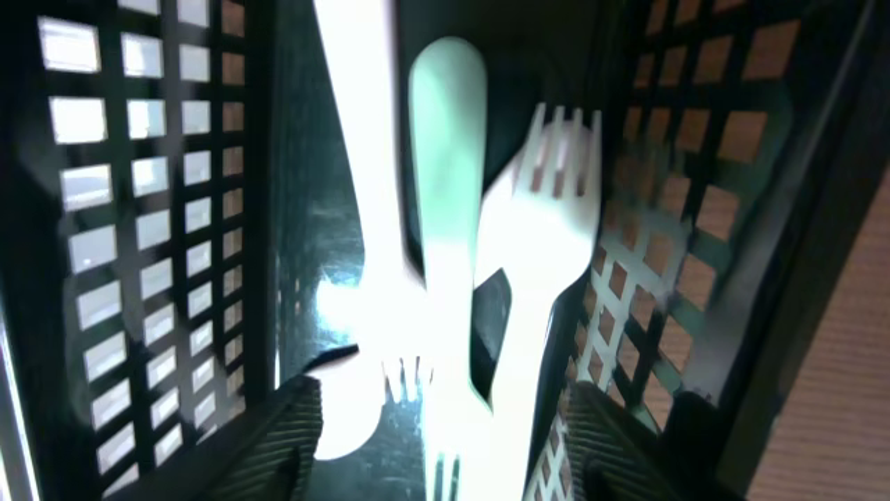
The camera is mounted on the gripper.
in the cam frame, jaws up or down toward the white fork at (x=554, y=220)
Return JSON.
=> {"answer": "up"}
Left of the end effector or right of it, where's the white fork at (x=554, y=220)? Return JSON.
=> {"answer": "right"}
